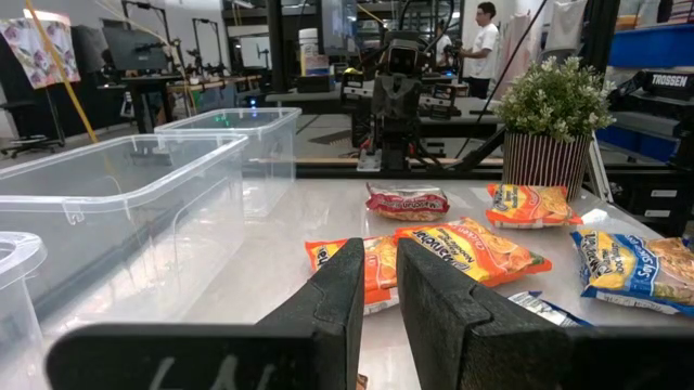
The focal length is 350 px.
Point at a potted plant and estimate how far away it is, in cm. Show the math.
Location: (553, 112)
Edges: (501, 100), (588, 144)
Size in the image = sqrt((588 - 501)^2 + (144 - 100)^2) = 97 px
True size ≈ 15.1 cm
Depth = focal length * true size / size in the image = 350 * 15.1 / 97 = 54.5 cm
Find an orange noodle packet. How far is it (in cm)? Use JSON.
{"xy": [380, 245], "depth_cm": 40.4}
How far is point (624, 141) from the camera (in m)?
2.55
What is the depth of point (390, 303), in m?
0.34
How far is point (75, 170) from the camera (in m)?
0.40
